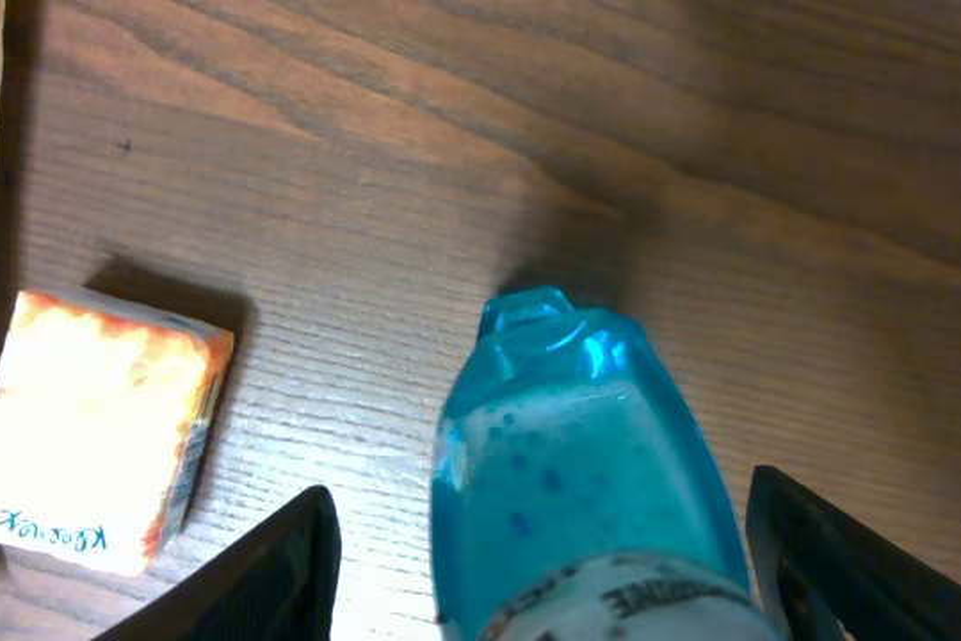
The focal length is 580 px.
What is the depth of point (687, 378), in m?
0.198
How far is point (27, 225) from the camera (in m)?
0.180
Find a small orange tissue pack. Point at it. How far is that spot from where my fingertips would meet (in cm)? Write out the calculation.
Where the fingertips would meet: pixel (525, 530), depth ≈ 9.5 cm
Small orange tissue pack: pixel (79, 474), depth ≈ 15.8 cm
Ahead = object depth − fingertip depth = 15.8 − 9.5 = 6.3 cm
Right of the fingertips ≈ -12.4 cm
Down from the fingertips ≈ 0.8 cm
Total distance = √(ahead² + right² + down²) = √(6.3² + (-12.4)² + 0.8²) = 13.9 cm
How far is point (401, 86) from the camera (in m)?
0.183
